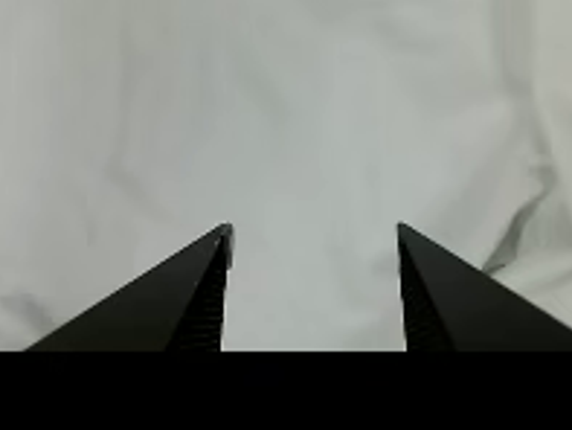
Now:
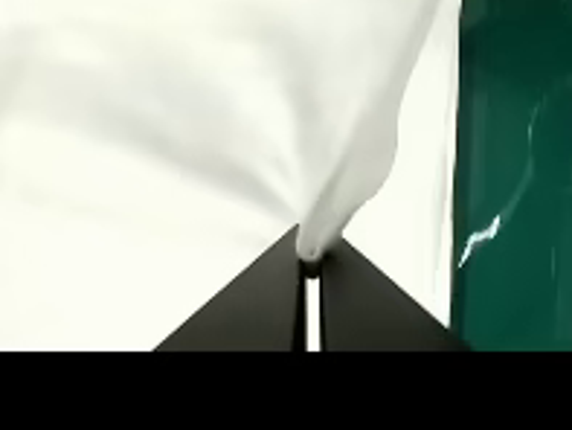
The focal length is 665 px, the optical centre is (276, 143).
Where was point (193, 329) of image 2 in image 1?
on the gripper
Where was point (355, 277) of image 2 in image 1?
on the gripper
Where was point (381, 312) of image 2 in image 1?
on the gripper
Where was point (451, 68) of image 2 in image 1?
out of view
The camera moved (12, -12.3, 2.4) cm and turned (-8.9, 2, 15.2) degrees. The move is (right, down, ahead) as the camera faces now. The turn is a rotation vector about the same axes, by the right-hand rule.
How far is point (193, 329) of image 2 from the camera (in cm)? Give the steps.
In image 1: it moves with the camera, so can't triangulate
Depth ≈ 11.0 cm
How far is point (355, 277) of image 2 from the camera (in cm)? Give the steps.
In image 1: it moves with the camera, so can't triangulate
Depth ≈ 13.5 cm
